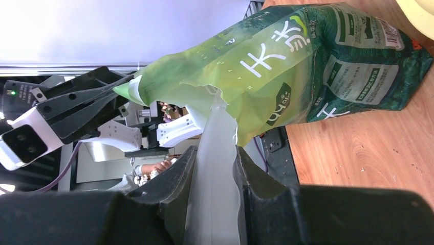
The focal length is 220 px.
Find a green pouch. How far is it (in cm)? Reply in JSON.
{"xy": [307, 66], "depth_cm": 18.2}
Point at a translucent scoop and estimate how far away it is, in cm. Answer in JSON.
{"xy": [217, 128], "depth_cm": 13.9}
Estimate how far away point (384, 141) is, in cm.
26.0
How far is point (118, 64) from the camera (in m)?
0.796
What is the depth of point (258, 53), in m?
0.176
